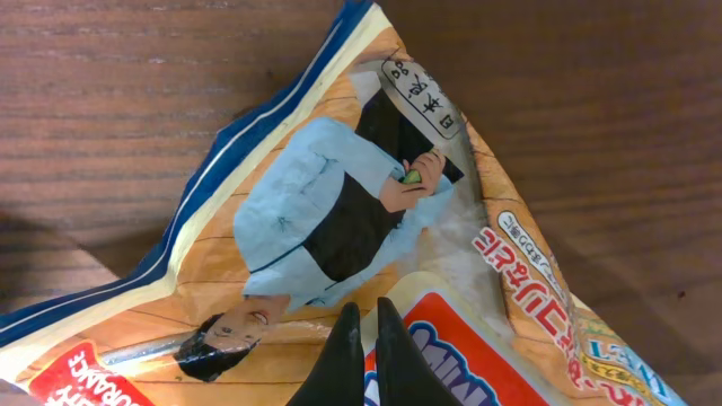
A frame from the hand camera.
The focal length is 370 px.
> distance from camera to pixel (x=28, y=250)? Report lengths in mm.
approximately 108mm
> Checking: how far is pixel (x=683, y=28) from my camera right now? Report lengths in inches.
approximately 5.0in
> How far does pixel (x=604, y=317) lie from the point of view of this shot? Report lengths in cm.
approximately 13.5cm
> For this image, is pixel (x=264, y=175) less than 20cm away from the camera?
yep
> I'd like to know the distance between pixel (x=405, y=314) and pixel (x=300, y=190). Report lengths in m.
approximately 0.042m
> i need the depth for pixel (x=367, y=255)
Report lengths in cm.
approximately 9.2cm
